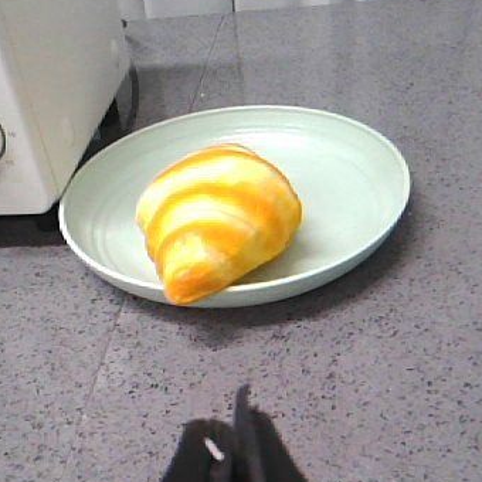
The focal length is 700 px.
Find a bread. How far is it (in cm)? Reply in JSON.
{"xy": [219, 211], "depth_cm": 31.8}
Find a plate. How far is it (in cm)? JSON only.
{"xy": [345, 169], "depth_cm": 42.6}
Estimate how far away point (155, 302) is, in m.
0.36
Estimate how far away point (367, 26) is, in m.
0.64
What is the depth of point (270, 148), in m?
0.46
